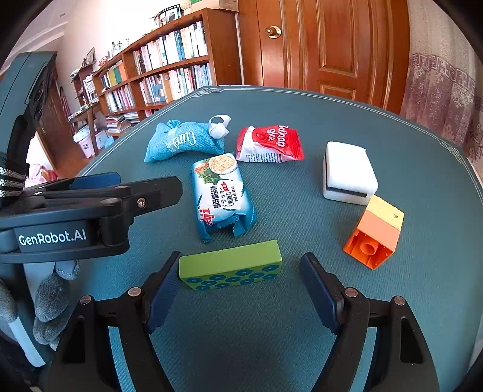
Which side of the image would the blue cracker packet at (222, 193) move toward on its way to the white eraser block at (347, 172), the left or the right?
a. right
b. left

a.

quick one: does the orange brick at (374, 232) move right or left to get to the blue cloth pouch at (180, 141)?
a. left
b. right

a.

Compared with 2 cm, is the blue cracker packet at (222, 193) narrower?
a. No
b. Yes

a.

